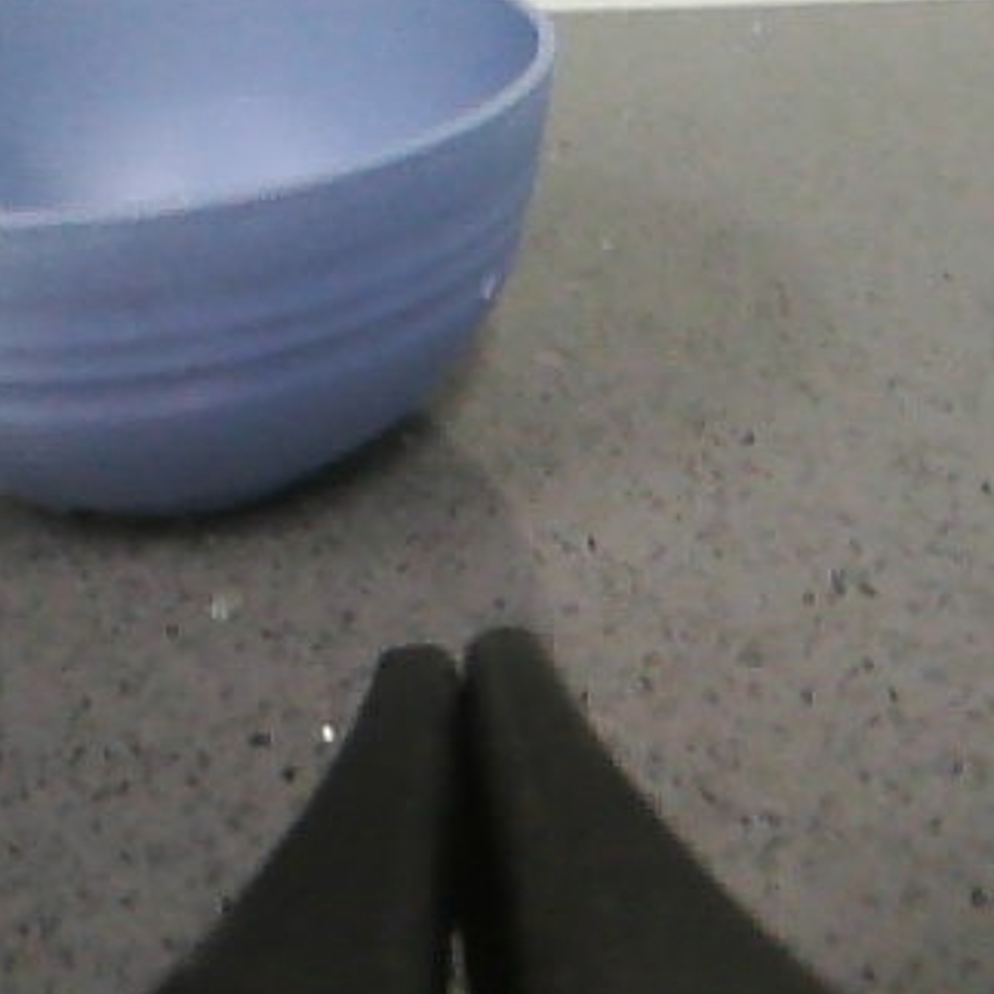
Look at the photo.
Query: Lateral shift needed to align the end effector with the bowl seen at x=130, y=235?
a. 1.7 in right
b. 1.7 in left
Result: b.
Query: How much further along its pointing direction must the tool tip go to reach the level of the bowl?
a. 1.8 in
b. 3.8 in
Result: b.
Query: How far do you have to raise or lower the gripper, in its own frame, to point straight at the bowl? Measure in inches.
Result: 0.5 in up.
